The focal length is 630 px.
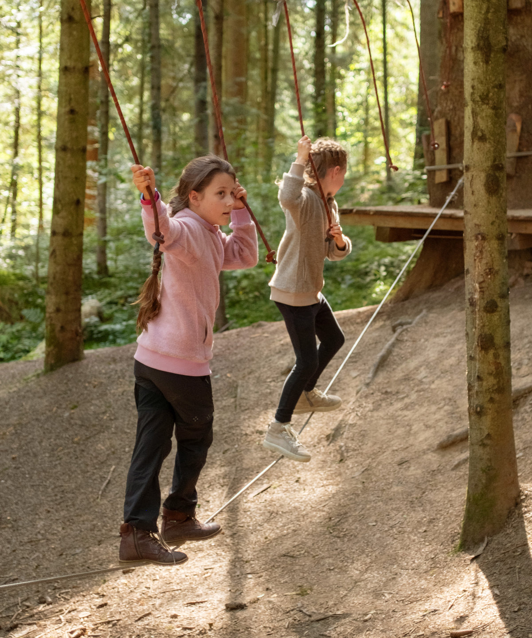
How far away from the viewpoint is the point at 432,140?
4383mm

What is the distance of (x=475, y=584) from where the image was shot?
2832mm

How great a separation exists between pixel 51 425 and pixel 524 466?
4.23 metres

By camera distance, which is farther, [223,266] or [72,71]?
[72,71]

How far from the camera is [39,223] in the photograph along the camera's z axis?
1406cm

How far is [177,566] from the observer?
13.3 feet

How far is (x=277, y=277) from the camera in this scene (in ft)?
11.7

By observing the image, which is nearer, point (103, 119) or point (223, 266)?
point (223, 266)

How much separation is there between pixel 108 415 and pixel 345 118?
12.6 metres

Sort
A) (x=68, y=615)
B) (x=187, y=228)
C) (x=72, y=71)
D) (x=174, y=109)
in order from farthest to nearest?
1. (x=174, y=109)
2. (x=72, y=71)
3. (x=68, y=615)
4. (x=187, y=228)

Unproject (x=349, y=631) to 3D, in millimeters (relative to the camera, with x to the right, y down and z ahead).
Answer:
(381, 1426, 2852)

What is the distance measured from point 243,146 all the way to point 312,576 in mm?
8650

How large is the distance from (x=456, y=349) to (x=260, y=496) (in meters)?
2.02

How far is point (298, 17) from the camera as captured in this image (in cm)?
1705

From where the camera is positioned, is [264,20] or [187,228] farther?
[264,20]

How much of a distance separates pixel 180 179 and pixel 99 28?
15156 mm

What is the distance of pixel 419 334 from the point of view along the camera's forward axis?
575 centimetres

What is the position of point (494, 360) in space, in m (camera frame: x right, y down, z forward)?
(1.12, 0.20, 3.05)

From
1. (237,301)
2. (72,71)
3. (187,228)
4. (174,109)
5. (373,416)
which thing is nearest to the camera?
(187,228)

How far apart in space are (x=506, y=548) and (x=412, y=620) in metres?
0.59

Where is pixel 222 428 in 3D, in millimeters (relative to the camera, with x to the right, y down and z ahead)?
(-383, 968, 5539)

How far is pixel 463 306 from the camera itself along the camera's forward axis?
5859 millimetres

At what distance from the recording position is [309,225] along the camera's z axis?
3506mm
